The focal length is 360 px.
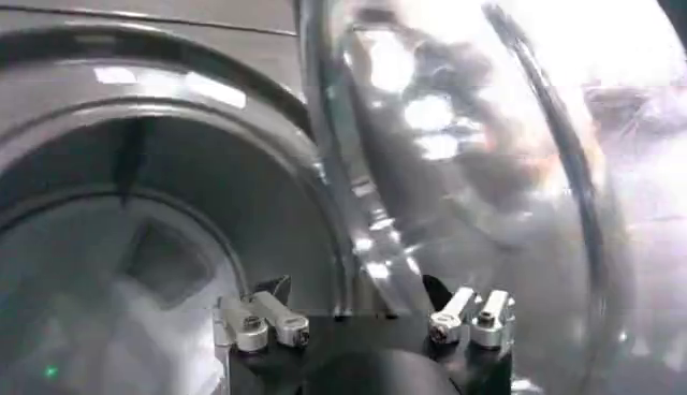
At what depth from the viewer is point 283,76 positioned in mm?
591
